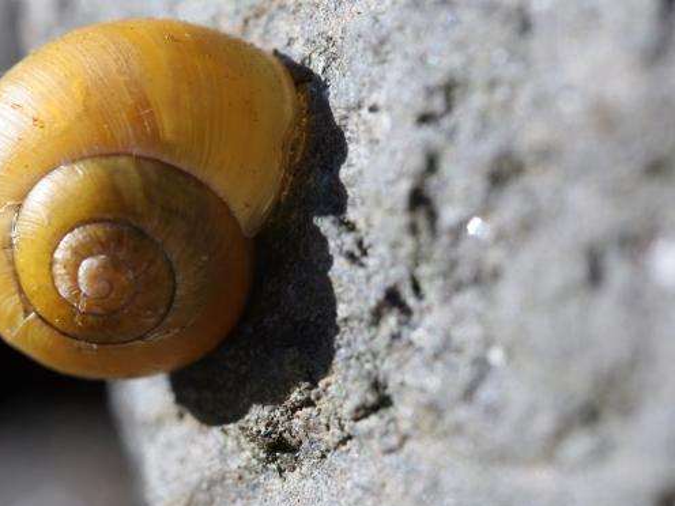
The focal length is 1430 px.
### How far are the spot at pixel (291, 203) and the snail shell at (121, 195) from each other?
roughly 0.4 inches

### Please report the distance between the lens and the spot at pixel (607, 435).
Its depth is about 2.6 inches.

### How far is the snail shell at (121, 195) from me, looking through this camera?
3.1 inches from the camera.

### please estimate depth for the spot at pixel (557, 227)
Estimated at 2.7 inches.

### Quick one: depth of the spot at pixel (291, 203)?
Looks like 3.2 inches.

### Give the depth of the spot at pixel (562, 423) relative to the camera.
Roughly 2.7 inches from the viewpoint.

